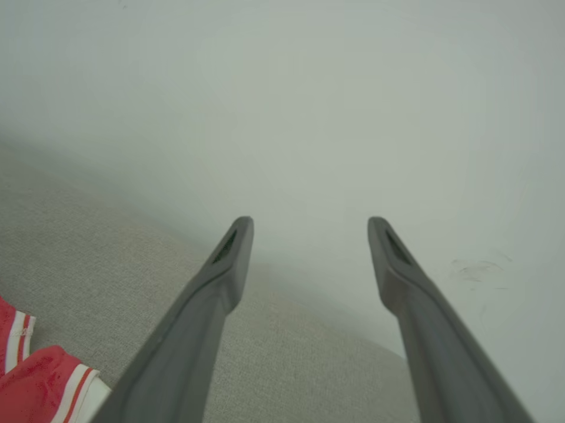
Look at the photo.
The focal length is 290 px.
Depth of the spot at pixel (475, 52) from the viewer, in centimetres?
37.4 centimetres.
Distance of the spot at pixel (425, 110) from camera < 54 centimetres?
Yes.
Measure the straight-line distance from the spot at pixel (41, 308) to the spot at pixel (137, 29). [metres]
0.442 metres.
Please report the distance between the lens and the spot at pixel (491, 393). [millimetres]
50 millimetres.
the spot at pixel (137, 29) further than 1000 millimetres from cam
No.
